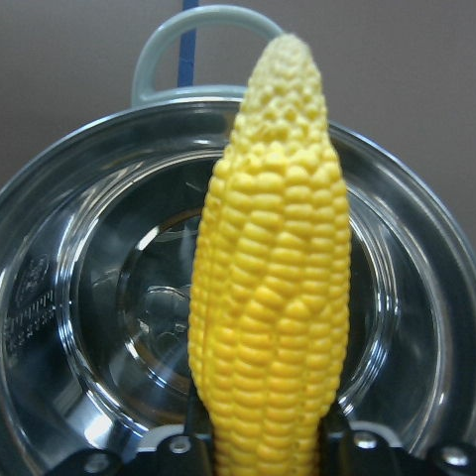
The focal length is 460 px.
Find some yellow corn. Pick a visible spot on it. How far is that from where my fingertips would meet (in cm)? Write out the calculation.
Where the fingertips would meet: at (257, 404), depth ≈ 16.0 cm
Yellow corn: at (271, 290), depth ≈ 11.5 cm
Ahead = object depth − fingertip depth = 11.5 − 16.0 = -4.5 cm
Right of the fingertips ≈ 0.0 cm
Down from the fingertips ≈ -4.5 cm
Distance = √(ahead² + right² + down²) = √((-4.5)² + 0.0² + (-4.5)²) = 6.4 cm
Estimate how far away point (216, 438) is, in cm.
13.0
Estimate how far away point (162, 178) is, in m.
0.265
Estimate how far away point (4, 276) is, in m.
0.203
